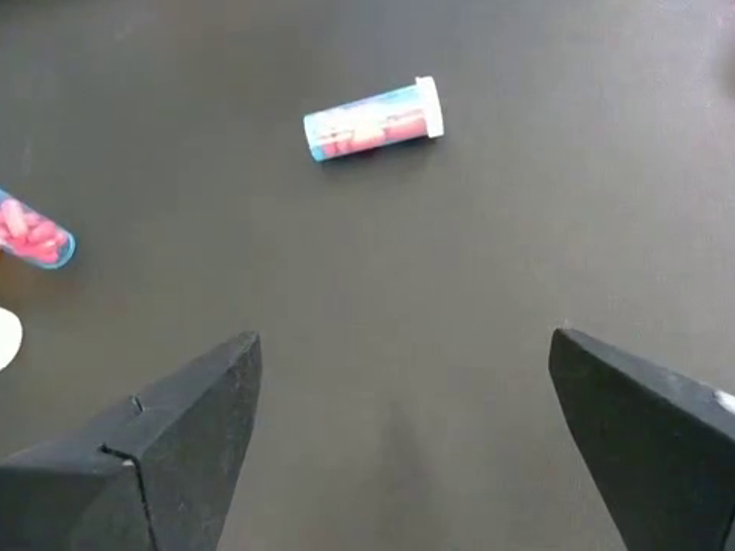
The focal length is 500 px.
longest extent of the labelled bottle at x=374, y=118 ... 0.063 m.
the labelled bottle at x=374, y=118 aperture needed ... 0.023 m.
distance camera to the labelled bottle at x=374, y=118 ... 0.230 m.
